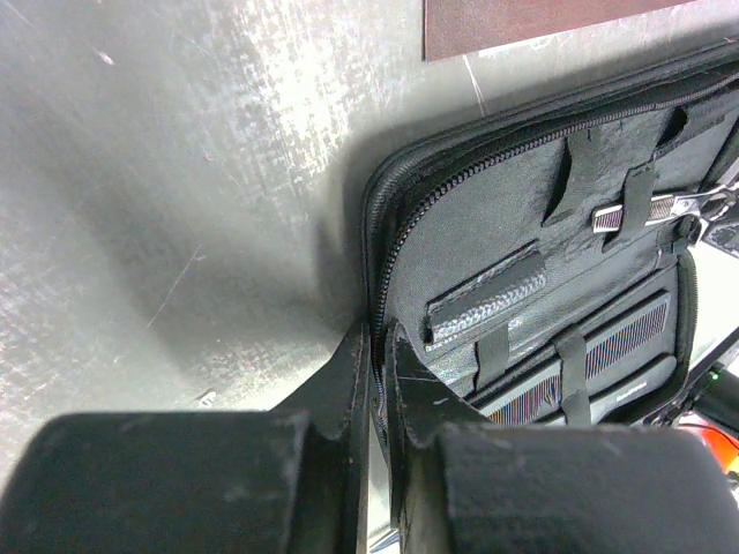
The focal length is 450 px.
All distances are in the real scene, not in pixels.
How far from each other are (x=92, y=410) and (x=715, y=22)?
0.822ft

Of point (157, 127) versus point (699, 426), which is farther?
point (699, 426)

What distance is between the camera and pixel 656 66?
158 millimetres

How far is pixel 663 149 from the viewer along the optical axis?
7.08 inches

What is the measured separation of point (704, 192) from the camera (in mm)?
222

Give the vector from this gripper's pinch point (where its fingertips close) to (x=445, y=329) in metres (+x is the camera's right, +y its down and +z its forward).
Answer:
(0.023, -0.001, 0.009)

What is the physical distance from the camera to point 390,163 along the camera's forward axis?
0.119 m

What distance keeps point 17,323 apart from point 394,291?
89 mm

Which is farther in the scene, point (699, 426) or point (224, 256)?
point (699, 426)

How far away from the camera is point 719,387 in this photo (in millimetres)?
497

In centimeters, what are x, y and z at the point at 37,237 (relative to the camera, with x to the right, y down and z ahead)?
(-6.4, -0.8, 8.4)

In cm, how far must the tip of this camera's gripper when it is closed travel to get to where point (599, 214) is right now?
10.3

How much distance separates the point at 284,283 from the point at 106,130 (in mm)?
55

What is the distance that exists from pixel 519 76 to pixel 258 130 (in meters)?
0.081

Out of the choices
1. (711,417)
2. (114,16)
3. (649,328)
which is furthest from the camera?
(711,417)

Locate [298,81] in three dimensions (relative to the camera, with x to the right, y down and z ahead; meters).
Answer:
(-0.017, -0.042, 0.097)

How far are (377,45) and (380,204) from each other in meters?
0.038

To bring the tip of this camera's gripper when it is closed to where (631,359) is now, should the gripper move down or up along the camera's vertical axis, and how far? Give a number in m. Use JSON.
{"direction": "down", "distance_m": 0.027}

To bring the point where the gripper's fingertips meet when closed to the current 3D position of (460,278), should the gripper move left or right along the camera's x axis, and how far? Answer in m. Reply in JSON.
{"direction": "right", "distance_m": 0.028}

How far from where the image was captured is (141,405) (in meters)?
0.116

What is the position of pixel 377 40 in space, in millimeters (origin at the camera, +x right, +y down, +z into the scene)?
(0, -54, 102)

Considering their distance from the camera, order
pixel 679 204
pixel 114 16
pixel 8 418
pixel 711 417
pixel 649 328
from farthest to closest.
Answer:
1. pixel 711 417
2. pixel 649 328
3. pixel 679 204
4. pixel 8 418
5. pixel 114 16

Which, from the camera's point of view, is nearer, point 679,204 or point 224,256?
point 224,256

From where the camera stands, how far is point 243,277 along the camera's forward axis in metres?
0.114

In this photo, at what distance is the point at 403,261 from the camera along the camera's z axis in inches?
5.14

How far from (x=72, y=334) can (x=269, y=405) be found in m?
0.064

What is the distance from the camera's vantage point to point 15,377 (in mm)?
95
